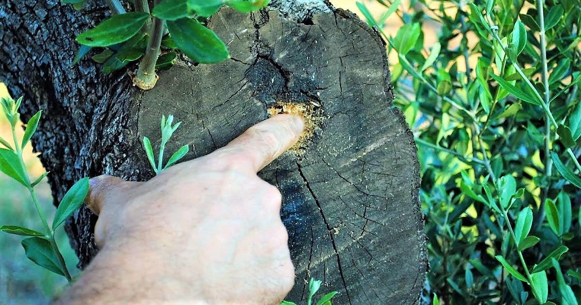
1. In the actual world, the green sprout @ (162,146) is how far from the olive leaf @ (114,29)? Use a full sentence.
The actual distance between the green sprout @ (162,146) and the olive leaf @ (114,29) is close to 83 millimeters.
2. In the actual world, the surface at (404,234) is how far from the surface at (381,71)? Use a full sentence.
The actual distance between the surface at (404,234) and the surface at (381,71) is close to 125 millimeters.
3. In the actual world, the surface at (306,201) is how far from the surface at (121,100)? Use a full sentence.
The actual distance between the surface at (306,201) and the surface at (121,100) is close to 153 millimeters.
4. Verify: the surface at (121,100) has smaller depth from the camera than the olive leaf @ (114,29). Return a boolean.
false
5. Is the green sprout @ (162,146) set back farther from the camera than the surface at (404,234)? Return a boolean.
false
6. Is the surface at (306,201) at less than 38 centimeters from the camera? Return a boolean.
false
